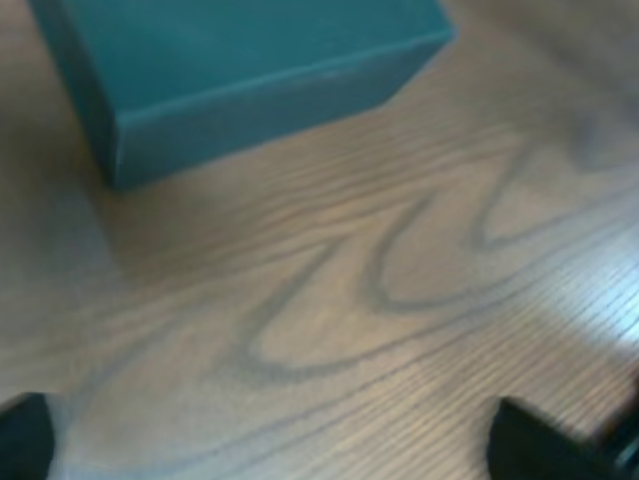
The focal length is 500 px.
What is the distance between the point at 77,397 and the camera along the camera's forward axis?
0.234m

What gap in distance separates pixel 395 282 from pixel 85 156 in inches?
8.01

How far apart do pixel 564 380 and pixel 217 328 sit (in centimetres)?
24.9

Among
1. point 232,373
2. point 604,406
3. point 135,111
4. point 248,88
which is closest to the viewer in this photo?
point 135,111

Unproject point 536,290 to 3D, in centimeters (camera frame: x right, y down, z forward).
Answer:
(15.5, 3.6, 37.6)

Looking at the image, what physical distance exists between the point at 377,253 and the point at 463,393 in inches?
4.11

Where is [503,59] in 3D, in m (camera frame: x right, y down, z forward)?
(0.150, -0.149, 0.431)

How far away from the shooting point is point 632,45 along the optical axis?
1.677 feet

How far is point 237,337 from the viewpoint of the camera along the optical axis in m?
0.276

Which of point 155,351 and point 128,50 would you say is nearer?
point 128,50

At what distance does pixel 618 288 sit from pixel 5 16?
46.6 centimetres

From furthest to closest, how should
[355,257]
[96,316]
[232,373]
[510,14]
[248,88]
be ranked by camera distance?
[510,14] > [355,257] > [232,373] > [96,316] > [248,88]

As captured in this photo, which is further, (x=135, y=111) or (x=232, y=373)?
(x=232, y=373)

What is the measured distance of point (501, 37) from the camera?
437 mm

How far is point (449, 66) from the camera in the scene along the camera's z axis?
15.83 inches

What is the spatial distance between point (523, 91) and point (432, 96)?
0.094 metres

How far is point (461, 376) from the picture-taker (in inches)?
13.01

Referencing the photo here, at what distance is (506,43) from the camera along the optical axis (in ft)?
1.434

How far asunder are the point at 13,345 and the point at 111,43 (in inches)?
5.92

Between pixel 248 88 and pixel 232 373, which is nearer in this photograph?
pixel 248 88

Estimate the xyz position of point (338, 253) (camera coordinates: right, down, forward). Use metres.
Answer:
(0.011, 0.008, 0.317)

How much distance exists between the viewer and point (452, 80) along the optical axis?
0.399m

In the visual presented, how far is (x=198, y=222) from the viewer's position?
0.932 feet
